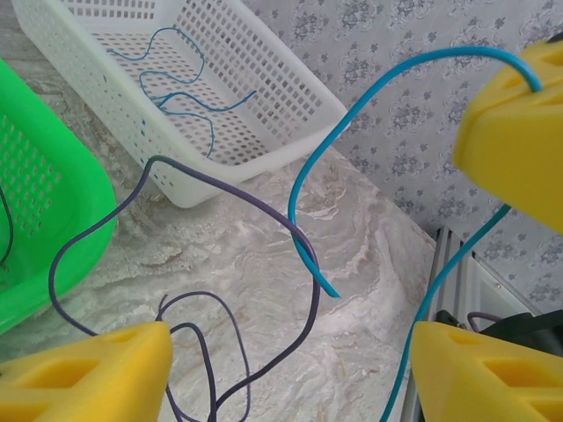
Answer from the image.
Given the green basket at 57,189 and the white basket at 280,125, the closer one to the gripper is the green basket.
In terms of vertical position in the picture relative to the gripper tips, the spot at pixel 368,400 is further down.
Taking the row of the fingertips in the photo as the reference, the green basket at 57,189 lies above it.
